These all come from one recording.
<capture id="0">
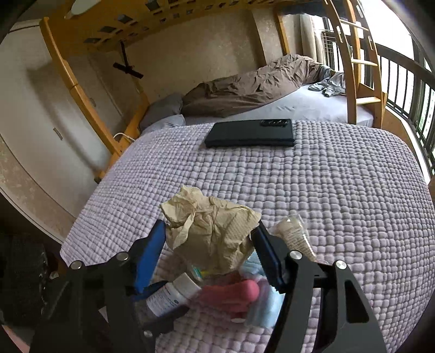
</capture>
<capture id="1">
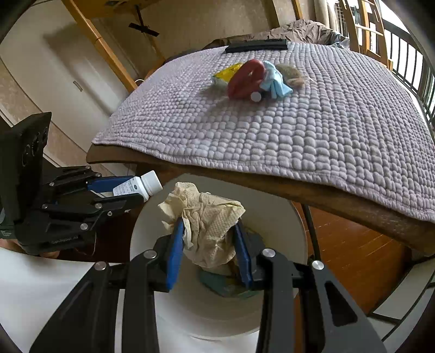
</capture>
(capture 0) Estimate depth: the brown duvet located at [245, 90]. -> 132.0 cm or so.
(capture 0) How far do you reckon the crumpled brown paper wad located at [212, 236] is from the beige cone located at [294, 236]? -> Just about 8.8 cm.
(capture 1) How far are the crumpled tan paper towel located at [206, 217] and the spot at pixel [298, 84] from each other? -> Approximately 20.4 cm.
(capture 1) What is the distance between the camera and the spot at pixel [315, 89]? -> The spot at pixel [315, 89] sits about 16.1 cm away.
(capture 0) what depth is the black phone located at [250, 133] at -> It's about 26.1 cm away.
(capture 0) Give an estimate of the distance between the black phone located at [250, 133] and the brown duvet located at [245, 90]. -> Around 132.2 cm, point to point.
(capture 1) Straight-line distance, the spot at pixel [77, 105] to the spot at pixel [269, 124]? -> Roughly 155.3 cm in a straight line.
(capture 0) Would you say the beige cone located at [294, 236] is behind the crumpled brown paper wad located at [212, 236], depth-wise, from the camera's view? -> yes
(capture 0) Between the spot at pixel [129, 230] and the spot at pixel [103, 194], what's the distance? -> Around 15.3 cm.
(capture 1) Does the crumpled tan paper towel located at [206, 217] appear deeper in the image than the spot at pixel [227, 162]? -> no
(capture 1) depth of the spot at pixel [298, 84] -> Looks like 17.3 cm.
